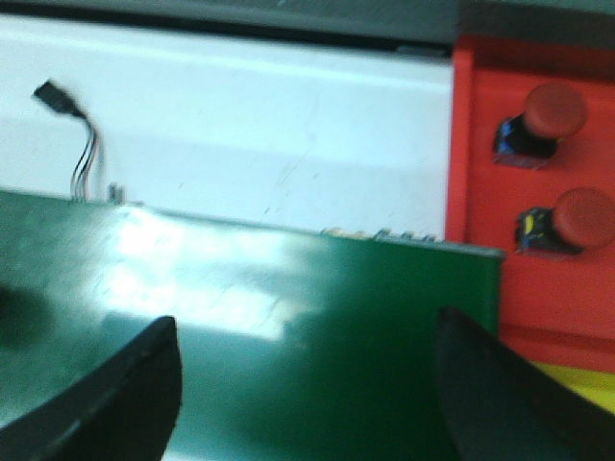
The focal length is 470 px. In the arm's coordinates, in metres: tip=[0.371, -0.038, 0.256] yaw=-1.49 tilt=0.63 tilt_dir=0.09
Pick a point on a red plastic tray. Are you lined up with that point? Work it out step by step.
Red plastic tray: at (558, 303)
Going straight down, the gripper lands at: (315, 351)
Gap right in the image: about 0.177 m
Gap up in the image: about 0.032 m
Image right, in the arm's axes = (cos(yaw), sin(yaw)) = (cos(-1.49), sin(-1.49)) = (0.081, -0.997)
Image up, in the arm's axes = (-sin(yaw), cos(yaw)) = (0.997, 0.081)
Move = gap right * image right + gap up * image up = 0.177 * (0.081, -0.997) + 0.032 * (0.997, 0.081) = (0.046, -0.174) m
New position = tip + move = (0.371, -0.038) + (0.046, -0.174) = (0.417, -0.212) m
Distance to move = sqrt(0.046^2 + (-0.174)^2) = 0.180 m
Lined up (within 0.02 m)? 0.180 >= 0.02, so no
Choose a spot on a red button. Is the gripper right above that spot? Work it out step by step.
Red button: at (555, 112)
Going straight down, the gripper lands at: (315, 351)
Gap right in the image: about 0.153 m
Gap up in the image: about 0.142 m
Image right, in the arm's axes = (cos(yaw), sin(yaw)) = (cos(-1.49), sin(-1.49)) = (0.081, -0.997)
Image up, in the arm's axes = (-sin(yaw), cos(yaw)) = (0.997, 0.081)
Move = gap right * image right + gap up * image up = 0.153 * (0.081, -0.997) + 0.142 * (0.997, 0.081) = (0.154, -0.141) m
New position = tip + move = (0.371, -0.038) + (0.154, -0.141) = (0.525, -0.179) m
Distance to move = sqrt(0.154^2 + (-0.141)^2) = 0.209 m
Lined up (within 0.02 m)? 0.209 >= 0.02, so no
